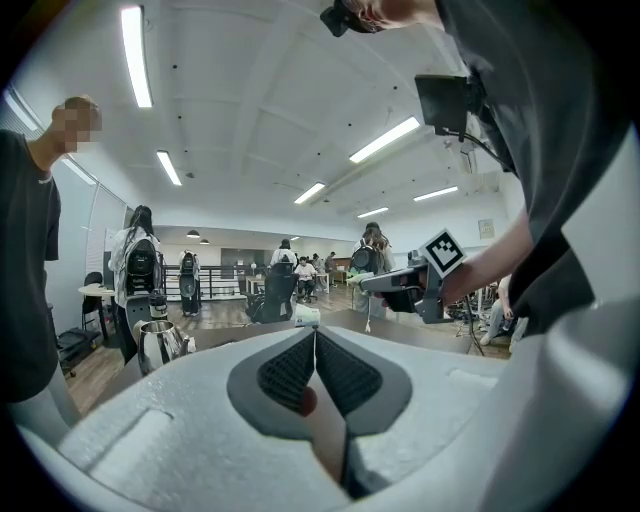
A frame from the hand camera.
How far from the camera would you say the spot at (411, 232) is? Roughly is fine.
Around 482 cm.
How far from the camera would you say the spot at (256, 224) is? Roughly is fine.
Around 455 cm.
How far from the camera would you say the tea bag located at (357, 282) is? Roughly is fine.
Around 29 cm.
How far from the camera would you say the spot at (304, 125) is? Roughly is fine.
Around 235 cm.
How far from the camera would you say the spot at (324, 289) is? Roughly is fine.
Around 558 cm.
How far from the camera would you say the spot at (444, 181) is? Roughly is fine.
Around 328 cm.
